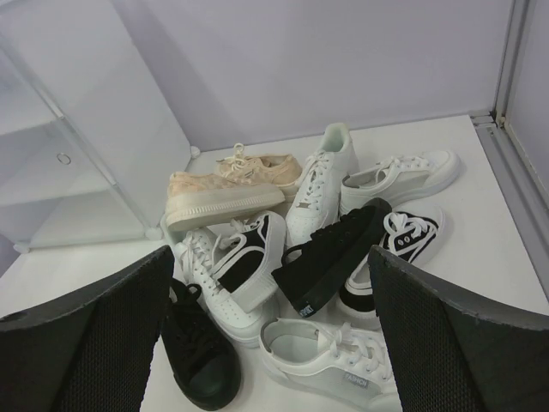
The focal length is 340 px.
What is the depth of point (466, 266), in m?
0.494
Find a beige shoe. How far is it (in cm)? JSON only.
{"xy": [201, 199], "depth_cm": 52.1}
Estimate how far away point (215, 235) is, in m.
0.592
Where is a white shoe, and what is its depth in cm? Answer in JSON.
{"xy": [341, 364], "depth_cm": 38.2}
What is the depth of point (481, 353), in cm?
6.7
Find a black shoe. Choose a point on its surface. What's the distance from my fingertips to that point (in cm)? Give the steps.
Where the fingertips would meet: pixel (268, 253), depth ≈ 14.9 cm
Black shoe: pixel (202, 358), depth ≈ 45.9 cm
Ahead = object depth - fingertip depth = 45.9 - 14.9 = 31.0 cm
Right of the fingertips ≈ -9.5 cm
Down from the fingertips ≈ 18.8 cm
Straight-line distance = √(ahead² + right² + down²) = √(31.0² + (-9.5)² + 18.8²) = 37.5 cm
